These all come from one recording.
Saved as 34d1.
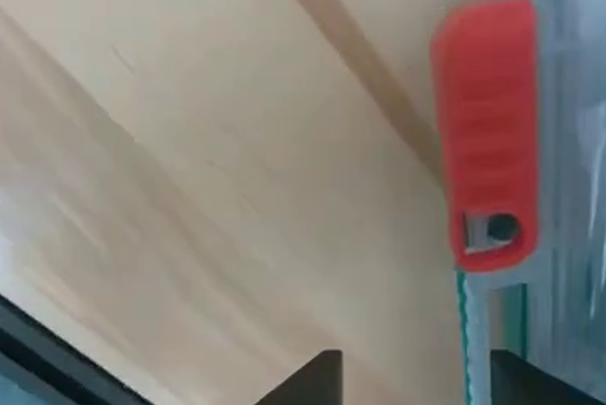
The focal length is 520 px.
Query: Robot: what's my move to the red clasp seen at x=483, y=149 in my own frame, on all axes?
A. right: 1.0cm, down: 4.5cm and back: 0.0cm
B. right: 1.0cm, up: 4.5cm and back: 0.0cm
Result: B
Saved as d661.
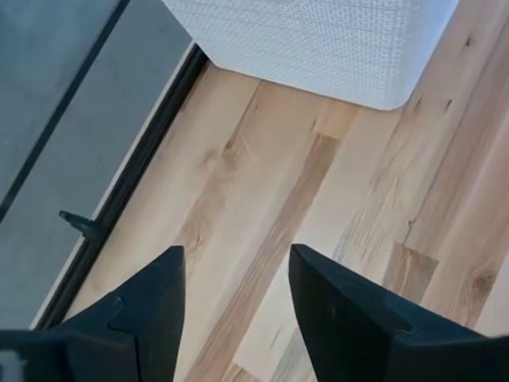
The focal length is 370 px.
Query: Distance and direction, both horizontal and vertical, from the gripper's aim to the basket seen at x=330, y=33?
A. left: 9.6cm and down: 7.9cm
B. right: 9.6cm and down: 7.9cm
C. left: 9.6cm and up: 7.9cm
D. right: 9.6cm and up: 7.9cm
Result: D
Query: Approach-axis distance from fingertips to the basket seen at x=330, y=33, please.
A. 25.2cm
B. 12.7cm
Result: A
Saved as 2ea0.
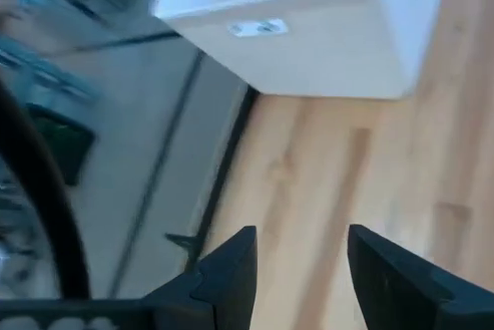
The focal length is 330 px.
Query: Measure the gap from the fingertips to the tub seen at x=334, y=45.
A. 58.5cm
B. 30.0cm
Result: B
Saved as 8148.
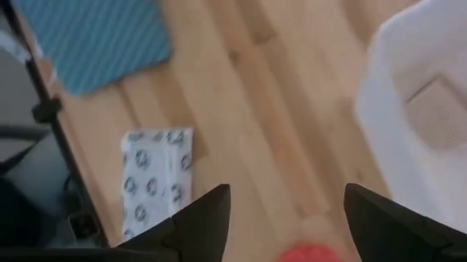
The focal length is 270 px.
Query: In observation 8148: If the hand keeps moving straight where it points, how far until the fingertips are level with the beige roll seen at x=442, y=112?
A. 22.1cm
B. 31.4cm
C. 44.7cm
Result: A
